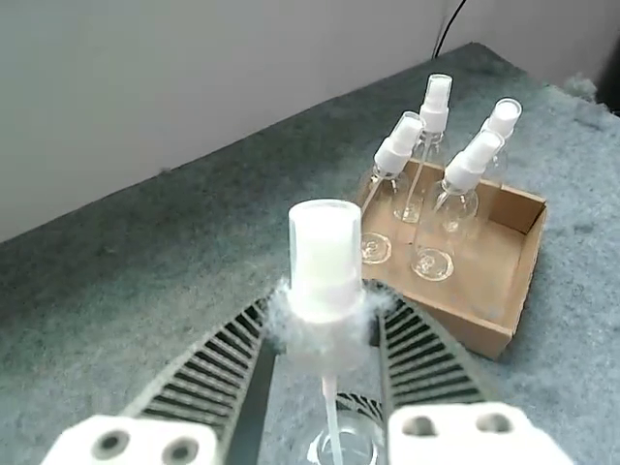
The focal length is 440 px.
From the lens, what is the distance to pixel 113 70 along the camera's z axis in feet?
1.264

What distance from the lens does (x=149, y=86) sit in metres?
0.415

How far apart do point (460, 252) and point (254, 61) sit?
0.956 ft

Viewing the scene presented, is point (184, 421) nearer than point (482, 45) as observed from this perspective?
Yes

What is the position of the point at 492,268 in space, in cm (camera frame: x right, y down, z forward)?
(17.2, 3.7, 41.4)

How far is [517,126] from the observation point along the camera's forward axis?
574 mm

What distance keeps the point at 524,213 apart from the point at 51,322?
441 millimetres

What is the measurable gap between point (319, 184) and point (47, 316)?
0.292 metres

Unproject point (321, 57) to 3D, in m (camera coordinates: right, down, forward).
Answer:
(0.013, -0.206, 0.523)

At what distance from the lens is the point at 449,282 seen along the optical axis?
1.323 feet

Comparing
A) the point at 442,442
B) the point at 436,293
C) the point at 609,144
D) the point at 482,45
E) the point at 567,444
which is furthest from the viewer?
the point at 482,45

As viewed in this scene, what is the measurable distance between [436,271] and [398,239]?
0.050 m

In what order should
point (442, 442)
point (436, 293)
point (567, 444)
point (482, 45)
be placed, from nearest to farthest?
point (442, 442) → point (567, 444) → point (436, 293) → point (482, 45)

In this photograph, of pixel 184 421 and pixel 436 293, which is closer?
pixel 184 421

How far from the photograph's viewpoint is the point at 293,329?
0.113m

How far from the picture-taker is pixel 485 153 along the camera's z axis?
0.300 m

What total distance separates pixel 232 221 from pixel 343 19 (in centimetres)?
26.8

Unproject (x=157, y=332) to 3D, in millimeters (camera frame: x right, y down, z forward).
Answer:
(-128, 86, 367)

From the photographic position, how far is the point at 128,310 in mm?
381

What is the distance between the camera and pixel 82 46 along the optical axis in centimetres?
35.9

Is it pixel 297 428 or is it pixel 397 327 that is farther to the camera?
pixel 297 428

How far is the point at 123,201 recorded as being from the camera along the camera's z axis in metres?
0.470

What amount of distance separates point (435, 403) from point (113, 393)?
12.43 inches
